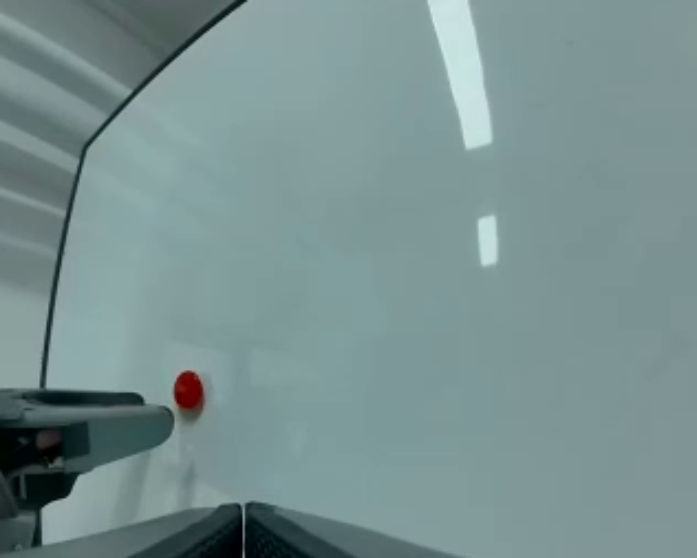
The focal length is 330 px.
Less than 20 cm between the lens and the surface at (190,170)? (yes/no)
no
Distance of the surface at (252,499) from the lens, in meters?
The surface at (252,499) sits about 0.171 m away.
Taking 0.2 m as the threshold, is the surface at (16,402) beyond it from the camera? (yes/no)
no
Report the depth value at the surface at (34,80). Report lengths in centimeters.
Approximately 58.0 cm.
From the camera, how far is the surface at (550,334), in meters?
It's roughly 0.149 m from the lens.
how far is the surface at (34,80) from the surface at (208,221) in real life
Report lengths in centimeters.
89.3 cm or so.
